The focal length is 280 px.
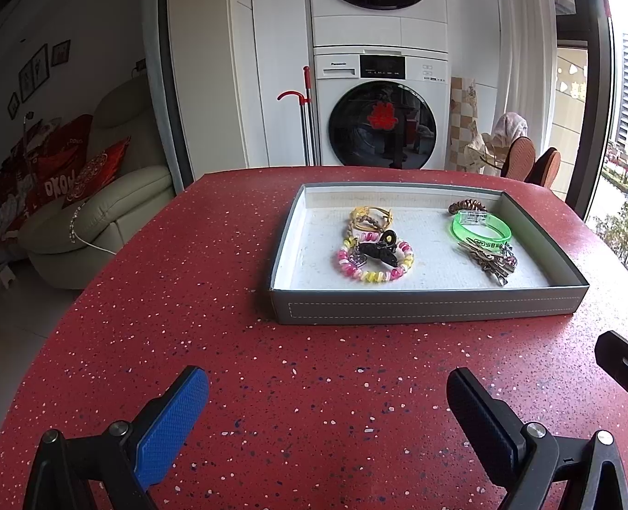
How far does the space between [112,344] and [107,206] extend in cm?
83.6

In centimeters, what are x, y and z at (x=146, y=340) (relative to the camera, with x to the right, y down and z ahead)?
(-15.1, 7.2, 21.4)

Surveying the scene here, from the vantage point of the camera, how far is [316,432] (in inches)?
5.71

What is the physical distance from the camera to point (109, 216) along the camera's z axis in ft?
2.646

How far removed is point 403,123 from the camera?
3.755 ft

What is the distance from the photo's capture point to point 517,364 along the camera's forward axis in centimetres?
16.1

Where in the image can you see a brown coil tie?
(466, 206)

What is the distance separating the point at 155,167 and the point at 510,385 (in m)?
1.345

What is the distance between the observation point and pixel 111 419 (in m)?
0.148

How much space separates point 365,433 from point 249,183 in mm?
449

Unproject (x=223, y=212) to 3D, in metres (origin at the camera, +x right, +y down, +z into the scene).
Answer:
(-0.135, -0.065, 0.408)

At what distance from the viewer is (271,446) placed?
0.454 feet

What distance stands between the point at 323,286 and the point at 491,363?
15.4 cm

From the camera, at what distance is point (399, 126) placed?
45.58 inches

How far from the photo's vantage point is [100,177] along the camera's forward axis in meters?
1.067

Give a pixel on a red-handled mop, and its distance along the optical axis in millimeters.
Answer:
[308, 83], 942 millimeters

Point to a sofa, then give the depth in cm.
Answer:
(92, 211), 78.0 cm

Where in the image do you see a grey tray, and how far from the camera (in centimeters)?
(425,305), 19.3 centimeters

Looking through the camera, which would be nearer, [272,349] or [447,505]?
[447,505]

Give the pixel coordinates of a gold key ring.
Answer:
[369,218]

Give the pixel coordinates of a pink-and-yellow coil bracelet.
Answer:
[372, 271]

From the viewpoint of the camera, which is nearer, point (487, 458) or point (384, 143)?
point (487, 458)
